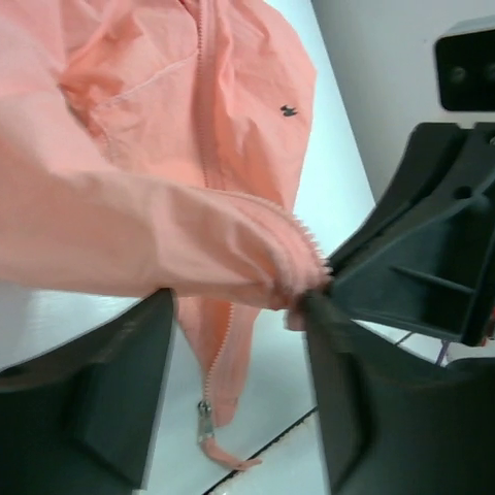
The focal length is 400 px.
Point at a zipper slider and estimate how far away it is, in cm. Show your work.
Position in the image: (205, 425)
Edges: (206, 400), (206, 439)
Span in pixels = 439 - 400 = 39 px
Real span ≈ 2.7 cm
Distance = focal length * real span / span in pixels = 400 * 2.7 / 39 = 27.7 cm
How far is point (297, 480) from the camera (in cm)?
34.1
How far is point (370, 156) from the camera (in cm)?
81.0
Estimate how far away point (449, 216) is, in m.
0.156
